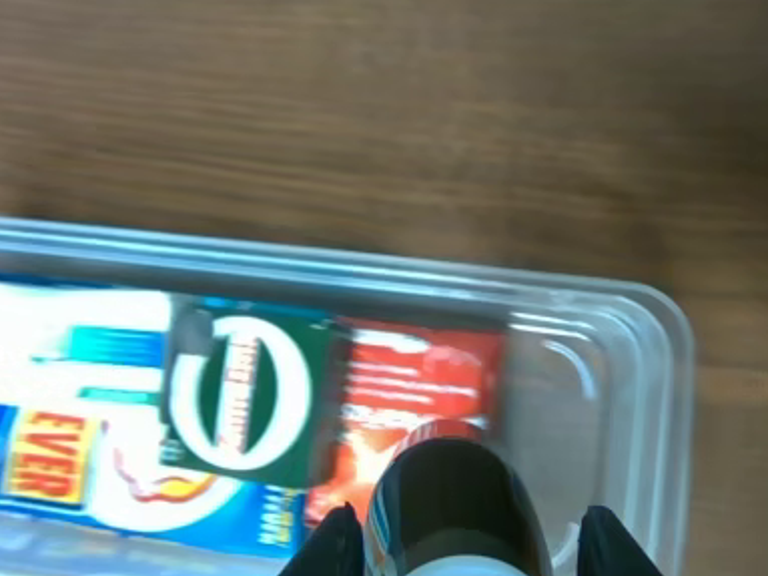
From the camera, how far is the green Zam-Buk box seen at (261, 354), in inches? 9.3 in.
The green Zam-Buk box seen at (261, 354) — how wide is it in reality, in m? 0.065 m.
